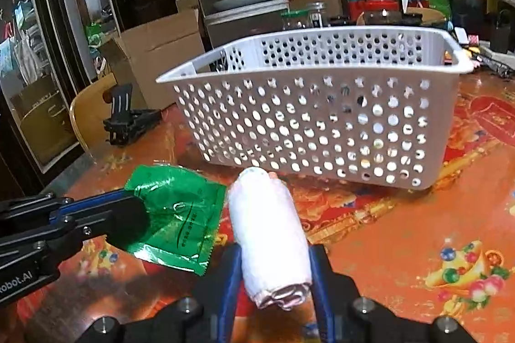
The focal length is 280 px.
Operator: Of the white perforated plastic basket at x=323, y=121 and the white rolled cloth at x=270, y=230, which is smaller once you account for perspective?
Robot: the white rolled cloth
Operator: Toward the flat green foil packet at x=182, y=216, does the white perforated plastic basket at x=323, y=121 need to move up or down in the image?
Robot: down
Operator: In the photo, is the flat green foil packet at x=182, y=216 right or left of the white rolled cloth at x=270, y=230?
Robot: left
